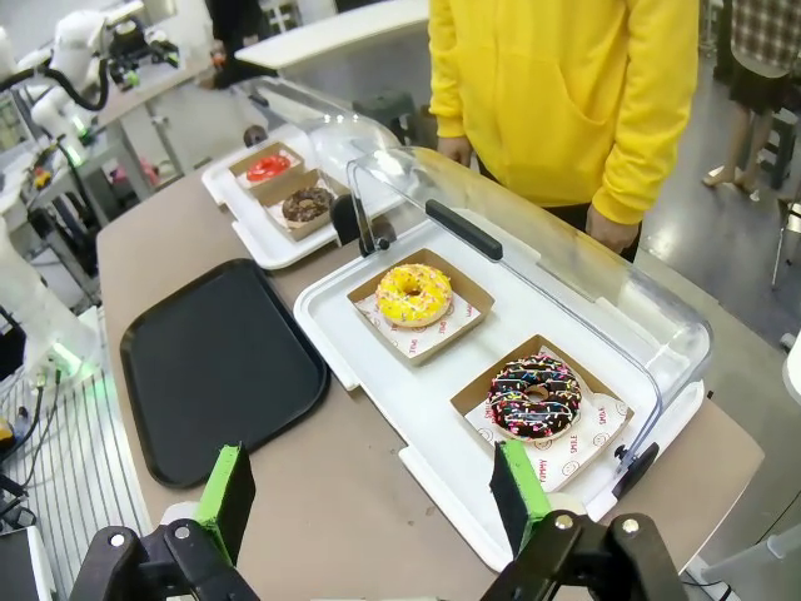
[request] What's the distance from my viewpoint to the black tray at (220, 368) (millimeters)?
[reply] 655 mm
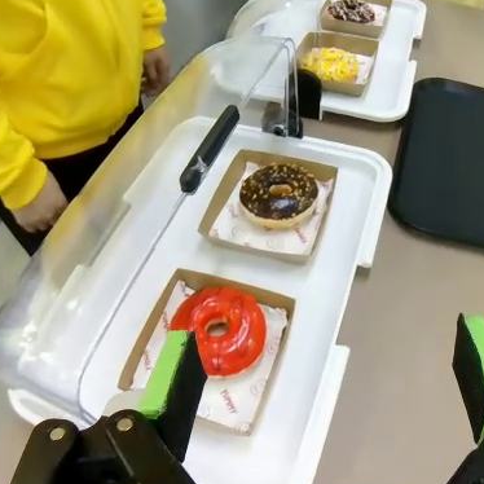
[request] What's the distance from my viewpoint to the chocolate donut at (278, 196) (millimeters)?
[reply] 541 mm
